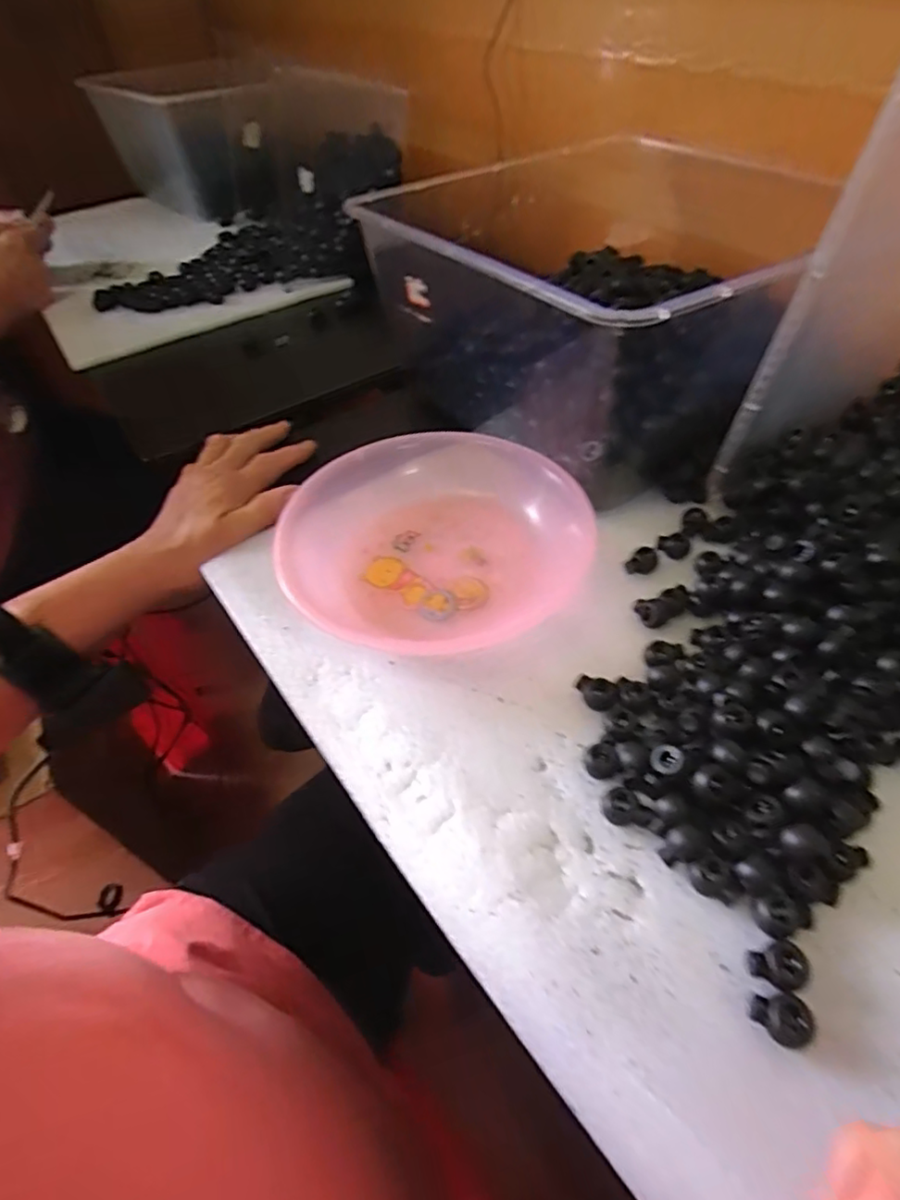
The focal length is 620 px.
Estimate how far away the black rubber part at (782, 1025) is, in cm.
23.4
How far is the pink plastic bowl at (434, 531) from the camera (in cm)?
40.2
